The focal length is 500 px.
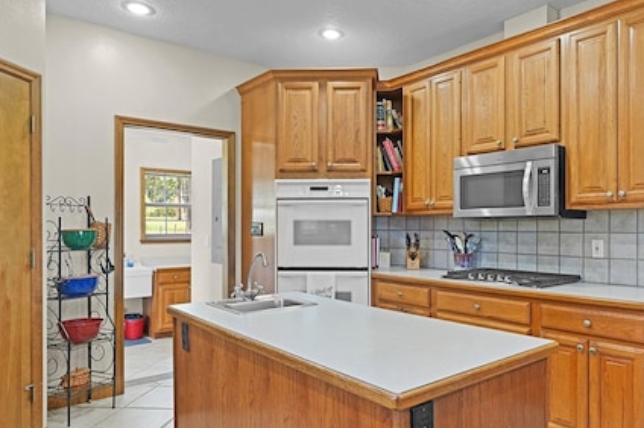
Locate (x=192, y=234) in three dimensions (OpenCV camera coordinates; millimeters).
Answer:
(-1464, 247, 6019)

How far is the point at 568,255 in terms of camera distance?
320 centimetres

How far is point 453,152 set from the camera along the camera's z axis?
362 centimetres

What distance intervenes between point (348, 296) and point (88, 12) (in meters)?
2.71

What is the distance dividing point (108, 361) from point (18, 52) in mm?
2271

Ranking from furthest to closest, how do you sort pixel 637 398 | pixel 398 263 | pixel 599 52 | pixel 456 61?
1. pixel 398 263
2. pixel 456 61
3. pixel 599 52
4. pixel 637 398

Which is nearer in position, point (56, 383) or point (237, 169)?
point (56, 383)

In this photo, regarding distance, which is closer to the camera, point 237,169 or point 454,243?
point 454,243

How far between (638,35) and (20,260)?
11.7 feet

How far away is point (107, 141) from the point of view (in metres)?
3.99

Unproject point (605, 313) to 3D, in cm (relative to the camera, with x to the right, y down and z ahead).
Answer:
(142, 50, 234)

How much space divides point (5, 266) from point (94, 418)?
1267 mm

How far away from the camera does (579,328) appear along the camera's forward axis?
8.02 feet

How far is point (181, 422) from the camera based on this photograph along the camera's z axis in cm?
232

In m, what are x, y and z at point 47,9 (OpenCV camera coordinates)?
(-1.82, -1.37, 3.72)

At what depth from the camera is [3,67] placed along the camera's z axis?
9.50ft

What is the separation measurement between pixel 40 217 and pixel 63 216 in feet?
2.16

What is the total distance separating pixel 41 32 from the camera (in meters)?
3.19

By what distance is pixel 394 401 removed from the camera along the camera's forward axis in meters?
1.09

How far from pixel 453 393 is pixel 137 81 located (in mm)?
3686

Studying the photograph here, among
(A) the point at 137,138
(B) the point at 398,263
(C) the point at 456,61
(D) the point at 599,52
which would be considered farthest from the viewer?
(A) the point at 137,138

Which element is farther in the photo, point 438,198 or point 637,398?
point 438,198

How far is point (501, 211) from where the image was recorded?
3.20m
